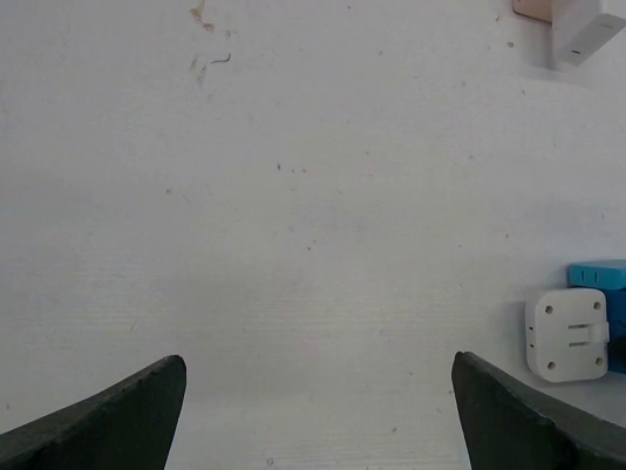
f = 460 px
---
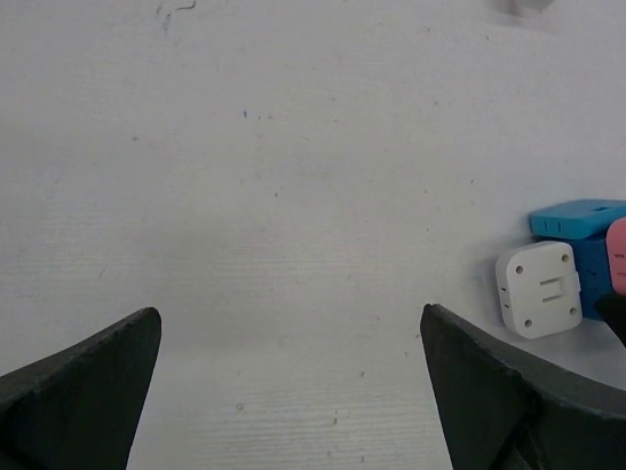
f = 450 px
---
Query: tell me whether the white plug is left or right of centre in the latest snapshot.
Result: Right
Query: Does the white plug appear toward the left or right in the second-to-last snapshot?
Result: Right
